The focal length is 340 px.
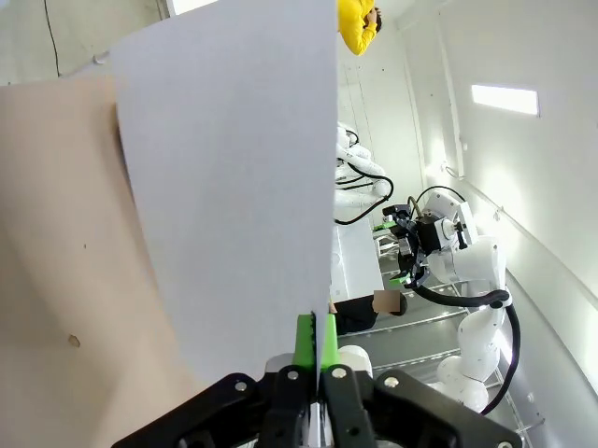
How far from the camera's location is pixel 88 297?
28.9cm

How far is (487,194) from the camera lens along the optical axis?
3.13 m

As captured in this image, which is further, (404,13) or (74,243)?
(404,13)

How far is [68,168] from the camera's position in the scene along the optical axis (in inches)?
11.32

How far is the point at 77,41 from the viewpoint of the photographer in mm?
1327

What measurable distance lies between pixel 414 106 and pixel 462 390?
4766 mm

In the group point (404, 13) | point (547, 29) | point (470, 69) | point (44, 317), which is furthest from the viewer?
point (404, 13)

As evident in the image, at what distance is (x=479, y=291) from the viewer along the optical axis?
66.2cm

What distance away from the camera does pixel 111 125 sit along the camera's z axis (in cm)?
37.0

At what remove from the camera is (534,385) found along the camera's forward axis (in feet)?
7.94

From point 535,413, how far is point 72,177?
3.82 meters

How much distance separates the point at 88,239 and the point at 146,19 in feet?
8.49

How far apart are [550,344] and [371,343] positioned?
89.81 inches

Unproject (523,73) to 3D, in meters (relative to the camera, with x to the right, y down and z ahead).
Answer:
(1.705, -1.154, 1.946)

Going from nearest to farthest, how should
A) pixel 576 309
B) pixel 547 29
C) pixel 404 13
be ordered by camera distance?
pixel 547 29 < pixel 576 309 < pixel 404 13

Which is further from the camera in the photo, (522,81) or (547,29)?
(522,81)

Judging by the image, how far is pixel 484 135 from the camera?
2.90 m

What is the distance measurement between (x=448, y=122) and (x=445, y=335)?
2.61 meters

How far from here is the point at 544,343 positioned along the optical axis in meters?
2.28

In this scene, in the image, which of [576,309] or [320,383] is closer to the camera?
[320,383]

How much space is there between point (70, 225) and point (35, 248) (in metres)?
0.05

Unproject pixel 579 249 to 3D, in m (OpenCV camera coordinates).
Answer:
(1.955, 0.160, 1.745)

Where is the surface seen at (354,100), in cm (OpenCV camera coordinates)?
(86.8, -190.3, 480.1)
